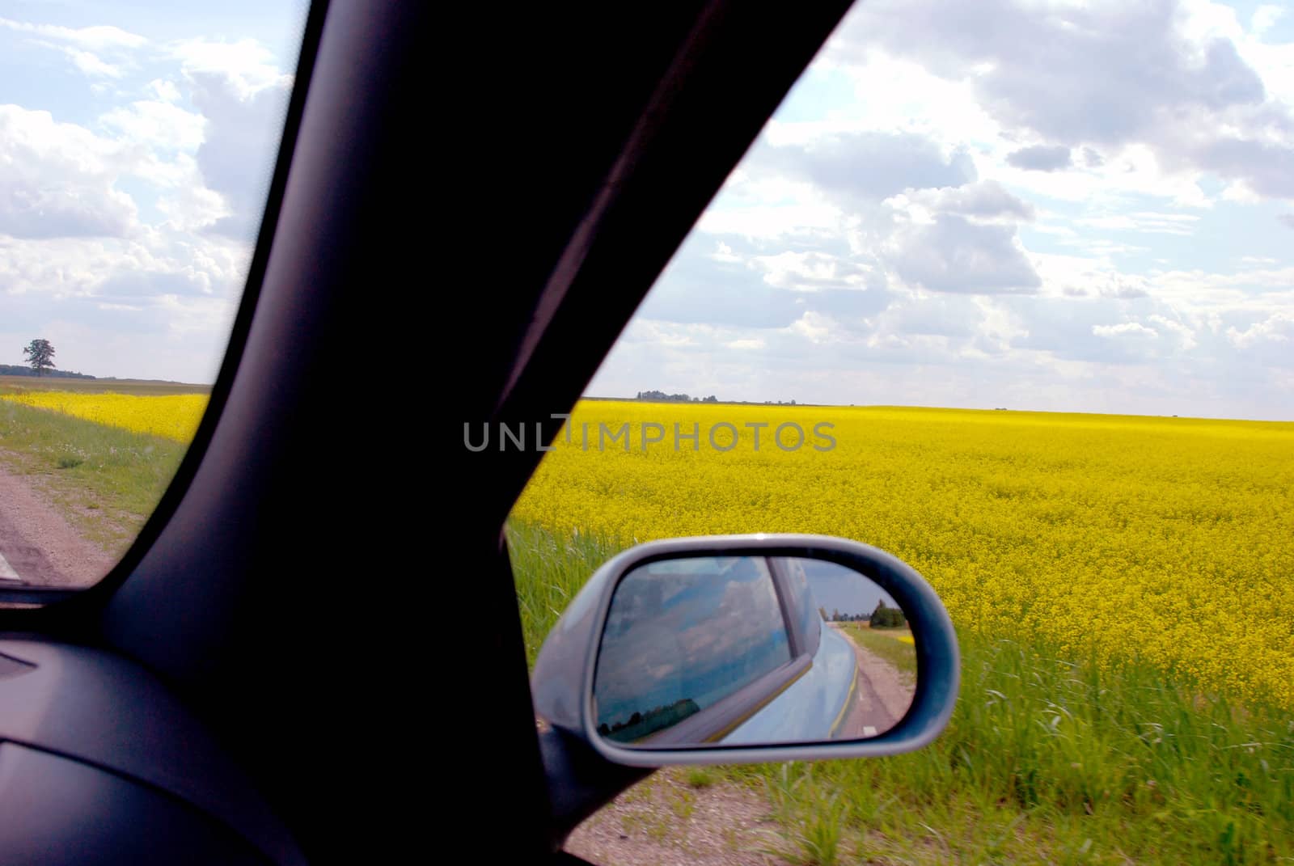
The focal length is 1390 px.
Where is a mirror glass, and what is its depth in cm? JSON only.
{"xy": [750, 654], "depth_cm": 75.8}
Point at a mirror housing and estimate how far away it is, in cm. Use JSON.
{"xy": [593, 609], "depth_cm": 68.3}
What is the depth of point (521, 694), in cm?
72.7
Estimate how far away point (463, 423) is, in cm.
66.6
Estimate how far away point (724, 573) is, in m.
0.749
